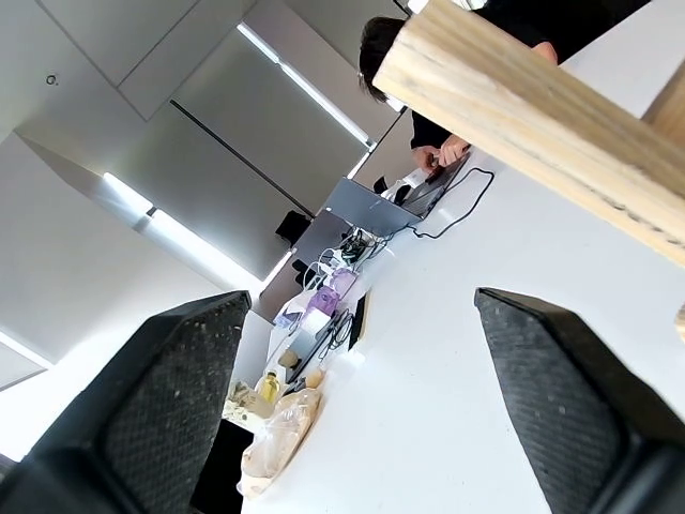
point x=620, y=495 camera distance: 49 mm
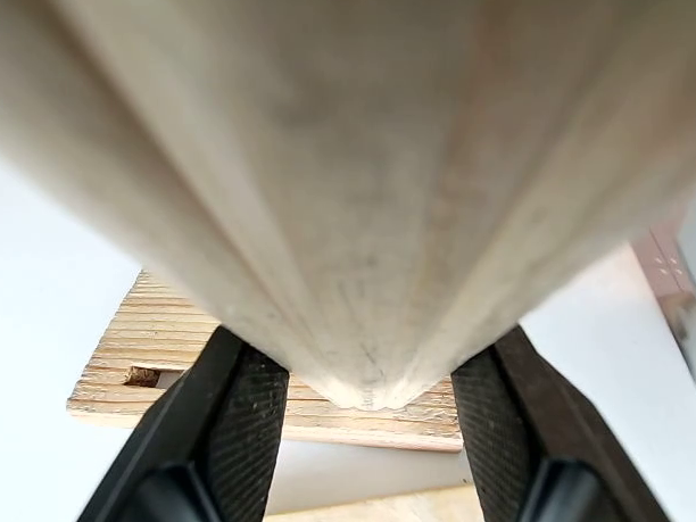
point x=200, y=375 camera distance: 63 mm
